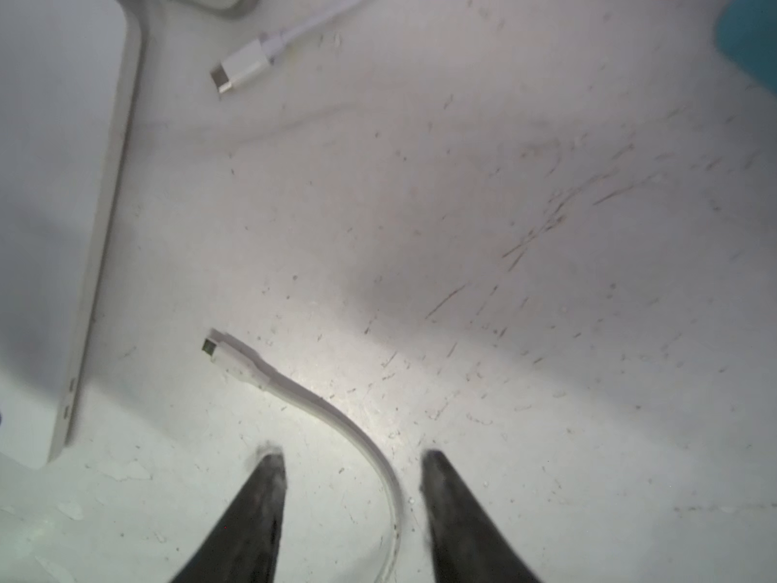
Q: left or right for the connector at 247,61
A: left
Q: Vertical misalignment, gripper frame, to the connector at 247,61: how much and which way? Use cm. Use signs: + is down.
A: -10
Q: Give the along-axis distance from the fingertip plane to the connector at 247,61. Use cm.
A: 9
